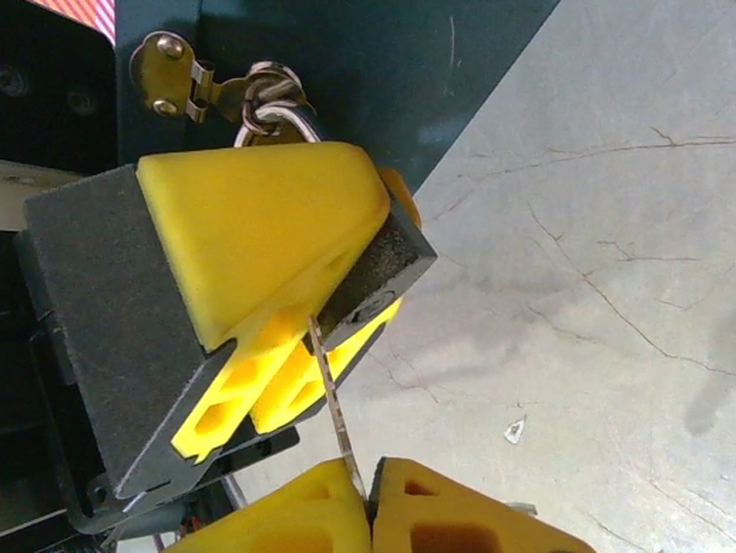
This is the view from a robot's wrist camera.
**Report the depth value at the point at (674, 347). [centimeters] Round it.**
13cm

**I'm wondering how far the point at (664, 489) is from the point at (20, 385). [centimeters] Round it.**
15cm

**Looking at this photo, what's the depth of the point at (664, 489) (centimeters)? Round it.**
13cm

